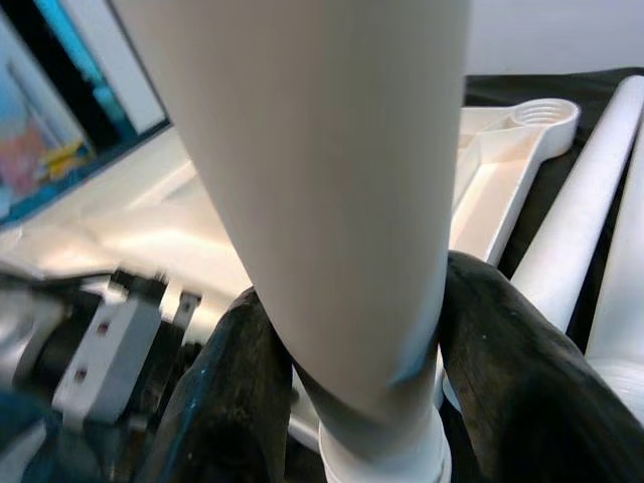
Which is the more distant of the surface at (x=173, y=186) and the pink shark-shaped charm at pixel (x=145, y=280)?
I'd need a view that shows the pink shark-shaped charm, and this one doesn't.

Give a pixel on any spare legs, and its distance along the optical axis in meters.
(x=584, y=222), 0.291 m

